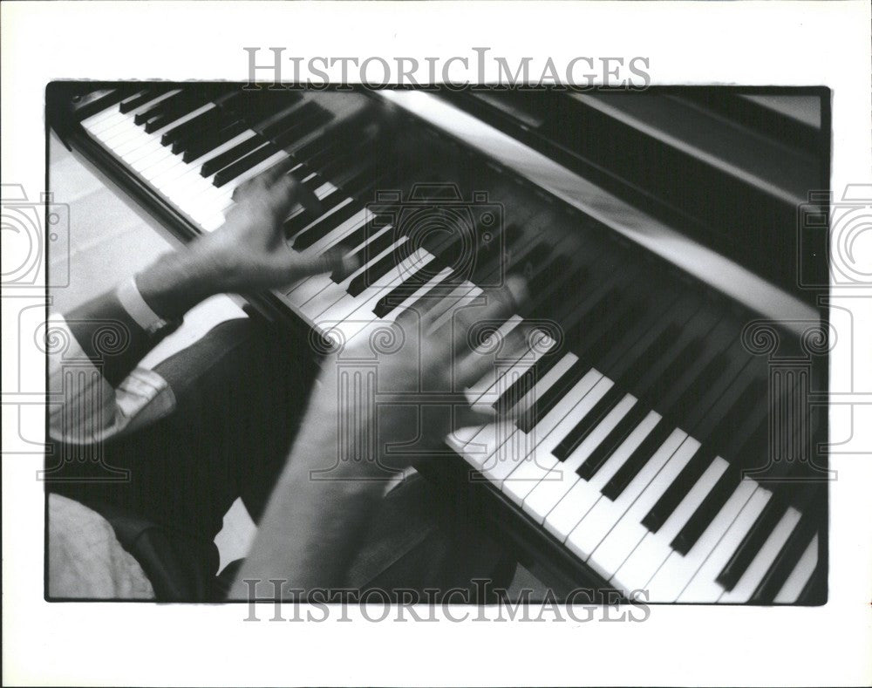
the piano keyboard distance from viewpoint: 104.8 centimetres.
gripper opening for the white piano key near [620, 505]: 2.6 centimetres.
the white piano key near [620, 505] longest visible dimension: 14.6 centimetres.
